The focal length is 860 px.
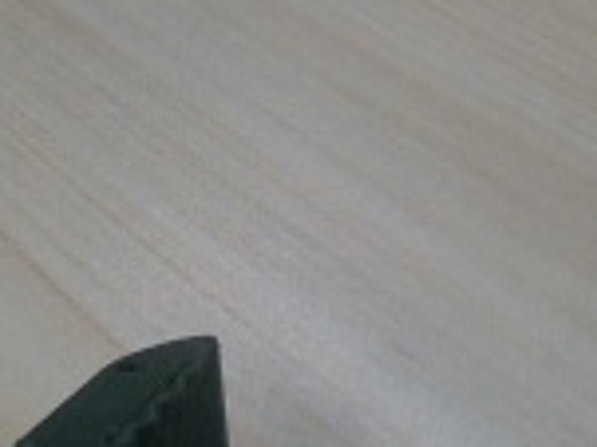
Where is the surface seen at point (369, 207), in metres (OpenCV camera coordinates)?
(0.011, -0.002, 0.129)

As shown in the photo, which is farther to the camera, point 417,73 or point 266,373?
point 417,73

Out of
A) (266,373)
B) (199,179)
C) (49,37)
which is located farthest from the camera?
(49,37)

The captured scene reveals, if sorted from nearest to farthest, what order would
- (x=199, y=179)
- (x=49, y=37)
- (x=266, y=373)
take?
(x=266, y=373), (x=199, y=179), (x=49, y=37)

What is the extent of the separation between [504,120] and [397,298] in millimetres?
37

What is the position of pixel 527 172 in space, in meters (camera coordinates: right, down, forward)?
(0.035, -0.008, 0.128)

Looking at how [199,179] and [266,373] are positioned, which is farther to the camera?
[199,179]

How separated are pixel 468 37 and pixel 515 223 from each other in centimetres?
4.1

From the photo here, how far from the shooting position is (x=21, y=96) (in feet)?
0.51

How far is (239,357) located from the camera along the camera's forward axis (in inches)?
4.60

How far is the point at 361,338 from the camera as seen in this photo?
0.377ft

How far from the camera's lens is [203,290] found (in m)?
0.12

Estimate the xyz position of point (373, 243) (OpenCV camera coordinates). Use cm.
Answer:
(1.1, 0.3, 12.4)

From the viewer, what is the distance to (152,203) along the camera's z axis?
0.446 ft

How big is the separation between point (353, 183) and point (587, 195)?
0.04m

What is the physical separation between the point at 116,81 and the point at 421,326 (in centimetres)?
7.0

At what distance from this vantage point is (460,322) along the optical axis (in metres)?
0.11

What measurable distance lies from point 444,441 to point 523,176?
0.147 ft

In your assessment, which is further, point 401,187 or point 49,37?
point 49,37

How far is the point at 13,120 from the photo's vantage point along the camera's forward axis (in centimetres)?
15.2

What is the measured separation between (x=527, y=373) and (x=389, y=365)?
0.059 ft

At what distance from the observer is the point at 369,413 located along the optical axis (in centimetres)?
10.8

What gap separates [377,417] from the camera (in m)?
0.11
